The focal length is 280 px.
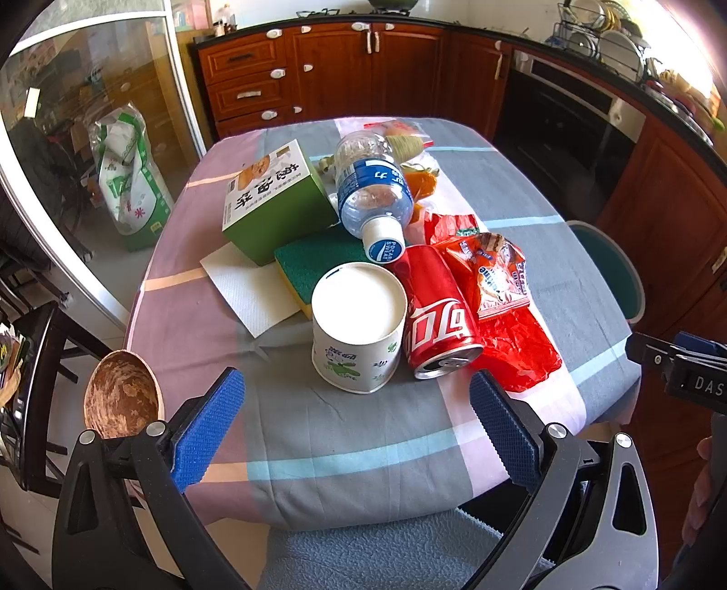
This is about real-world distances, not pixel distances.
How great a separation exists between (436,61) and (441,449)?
1603mm

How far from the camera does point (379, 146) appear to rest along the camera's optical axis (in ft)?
0.811

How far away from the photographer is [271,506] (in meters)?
0.154

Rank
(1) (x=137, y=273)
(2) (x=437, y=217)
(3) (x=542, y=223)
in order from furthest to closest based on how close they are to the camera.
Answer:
(1) (x=137, y=273), (3) (x=542, y=223), (2) (x=437, y=217)

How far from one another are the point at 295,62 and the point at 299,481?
1492 mm

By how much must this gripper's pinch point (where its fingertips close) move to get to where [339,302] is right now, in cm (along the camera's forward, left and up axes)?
(2.6, 0.9, 3.0)

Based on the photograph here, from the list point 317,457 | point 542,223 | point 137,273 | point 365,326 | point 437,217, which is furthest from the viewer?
point 137,273

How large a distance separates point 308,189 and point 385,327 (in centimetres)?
14.5

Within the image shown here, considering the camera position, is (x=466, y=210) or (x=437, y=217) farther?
(x=466, y=210)

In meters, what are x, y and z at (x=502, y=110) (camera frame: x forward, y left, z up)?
(0.816, -0.586, 0.734)

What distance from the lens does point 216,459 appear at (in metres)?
0.170

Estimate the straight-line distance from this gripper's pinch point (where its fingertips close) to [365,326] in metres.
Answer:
0.026

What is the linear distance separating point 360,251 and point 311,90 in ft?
4.325

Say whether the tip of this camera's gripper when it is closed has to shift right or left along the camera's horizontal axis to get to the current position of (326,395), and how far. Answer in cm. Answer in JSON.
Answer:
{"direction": "left", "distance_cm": 2.2}

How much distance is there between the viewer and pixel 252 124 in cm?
118.7

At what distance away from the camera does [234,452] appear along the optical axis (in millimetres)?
175

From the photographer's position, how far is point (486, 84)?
821 millimetres

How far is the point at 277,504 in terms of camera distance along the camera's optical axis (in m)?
0.154

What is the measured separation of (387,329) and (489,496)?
16.5 centimetres

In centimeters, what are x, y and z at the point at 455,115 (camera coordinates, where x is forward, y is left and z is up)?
(117.0, -52.5, 94.2)

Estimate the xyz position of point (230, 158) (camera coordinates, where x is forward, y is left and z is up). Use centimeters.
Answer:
(43.2, 22.9, 25.1)

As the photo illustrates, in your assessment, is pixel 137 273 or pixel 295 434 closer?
pixel 295 434

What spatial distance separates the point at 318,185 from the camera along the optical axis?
0.754 ft

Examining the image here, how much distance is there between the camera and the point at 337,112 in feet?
4.045

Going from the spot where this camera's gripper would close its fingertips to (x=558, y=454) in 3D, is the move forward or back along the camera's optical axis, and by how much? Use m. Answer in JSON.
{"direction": "back", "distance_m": 0.078}

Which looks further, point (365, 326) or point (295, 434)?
point (295, 434)

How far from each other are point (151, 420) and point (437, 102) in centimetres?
169.3
